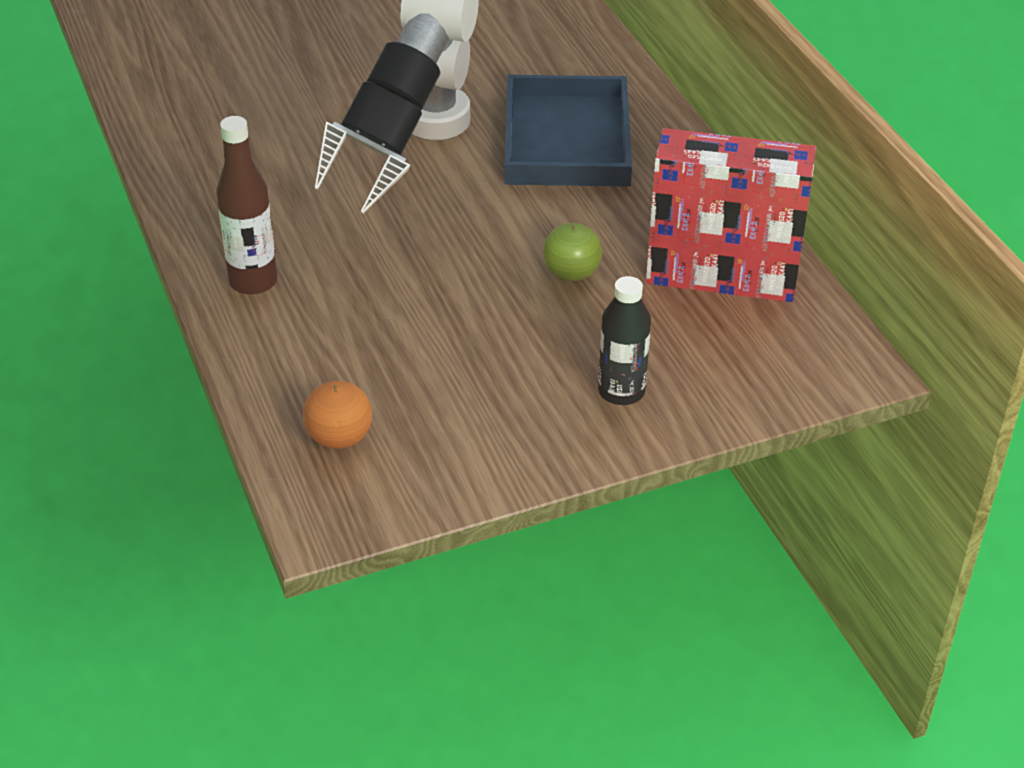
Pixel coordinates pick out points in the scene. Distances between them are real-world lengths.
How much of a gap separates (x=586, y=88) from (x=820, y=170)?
0.346m

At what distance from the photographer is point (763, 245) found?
6.757 feet

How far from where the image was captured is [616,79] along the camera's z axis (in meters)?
2.408

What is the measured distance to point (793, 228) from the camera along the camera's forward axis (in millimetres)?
2034

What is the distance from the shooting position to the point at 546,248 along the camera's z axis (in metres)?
2.111

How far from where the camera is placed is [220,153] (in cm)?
232.8

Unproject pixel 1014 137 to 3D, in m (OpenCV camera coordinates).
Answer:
(1.053, -0.517, 3.623)

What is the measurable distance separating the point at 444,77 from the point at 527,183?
0.586 feet

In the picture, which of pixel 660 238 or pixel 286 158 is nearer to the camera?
pixel 660 238

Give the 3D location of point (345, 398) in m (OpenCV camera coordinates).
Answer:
(-0.181, 0.016, 1.884)

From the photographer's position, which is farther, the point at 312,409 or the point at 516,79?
the point at 516,79

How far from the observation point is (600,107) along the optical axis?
240.8 centimetres

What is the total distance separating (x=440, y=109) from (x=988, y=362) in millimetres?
797

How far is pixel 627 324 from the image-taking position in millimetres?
1900

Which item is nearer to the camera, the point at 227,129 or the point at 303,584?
the point at 303,584

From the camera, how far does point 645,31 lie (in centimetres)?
278.0

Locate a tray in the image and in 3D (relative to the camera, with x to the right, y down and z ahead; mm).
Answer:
(567, 131), at (76, -345, 2365)

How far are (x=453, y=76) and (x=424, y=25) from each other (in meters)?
0.218
